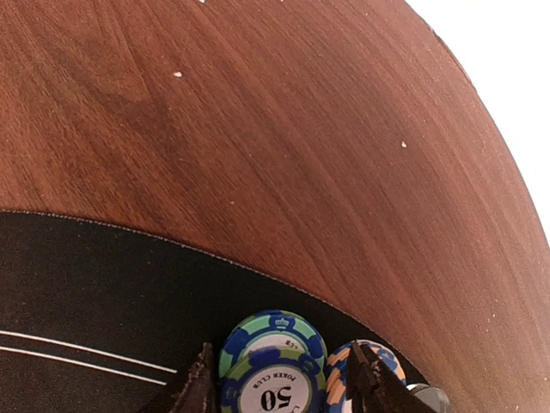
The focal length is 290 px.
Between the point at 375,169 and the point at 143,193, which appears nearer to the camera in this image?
the point at 143,193

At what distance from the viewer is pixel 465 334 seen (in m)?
0.147

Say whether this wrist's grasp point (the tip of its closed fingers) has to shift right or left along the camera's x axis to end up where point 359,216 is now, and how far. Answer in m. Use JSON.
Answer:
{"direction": "right", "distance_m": 0.035}

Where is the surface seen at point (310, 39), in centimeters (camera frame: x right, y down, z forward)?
(1.7, -9.1, 14.3)

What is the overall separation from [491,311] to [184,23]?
26.1 centimetres

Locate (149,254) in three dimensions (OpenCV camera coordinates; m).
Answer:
(-0.046, 0.017, 0.095)

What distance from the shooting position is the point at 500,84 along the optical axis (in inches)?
7.90

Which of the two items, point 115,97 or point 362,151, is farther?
point 362,151

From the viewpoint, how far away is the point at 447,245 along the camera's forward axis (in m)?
0.151

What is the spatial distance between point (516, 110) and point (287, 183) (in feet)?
0.816

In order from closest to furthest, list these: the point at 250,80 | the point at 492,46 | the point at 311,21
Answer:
the point at 250,80 < the point at 311,21 < the point at 492,46

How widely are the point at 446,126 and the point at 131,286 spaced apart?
20.3cm

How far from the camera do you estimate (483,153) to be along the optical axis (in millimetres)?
187

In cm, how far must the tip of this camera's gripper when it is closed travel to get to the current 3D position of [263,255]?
4.1

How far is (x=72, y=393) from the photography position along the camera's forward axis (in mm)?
73

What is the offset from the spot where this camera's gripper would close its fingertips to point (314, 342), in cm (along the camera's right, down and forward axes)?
(1.1, -0.4, 0.7)

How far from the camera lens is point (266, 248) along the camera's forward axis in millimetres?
113

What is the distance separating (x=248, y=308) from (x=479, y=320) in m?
0.160

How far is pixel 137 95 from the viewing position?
0.105 metres

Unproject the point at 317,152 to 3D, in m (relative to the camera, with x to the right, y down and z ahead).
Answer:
(0.017, -0.023, 0.130)

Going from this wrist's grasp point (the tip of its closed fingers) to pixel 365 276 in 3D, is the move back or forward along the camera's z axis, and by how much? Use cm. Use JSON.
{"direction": "forward", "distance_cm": 3.5}

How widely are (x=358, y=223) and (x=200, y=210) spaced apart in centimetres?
7.0

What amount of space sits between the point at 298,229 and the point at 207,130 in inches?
2.16

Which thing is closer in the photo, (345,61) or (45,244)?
(45,244)

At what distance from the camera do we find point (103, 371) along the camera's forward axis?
80mm

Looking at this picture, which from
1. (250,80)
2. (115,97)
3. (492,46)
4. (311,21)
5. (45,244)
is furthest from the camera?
(492,46)

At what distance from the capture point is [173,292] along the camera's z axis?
0.312 feet
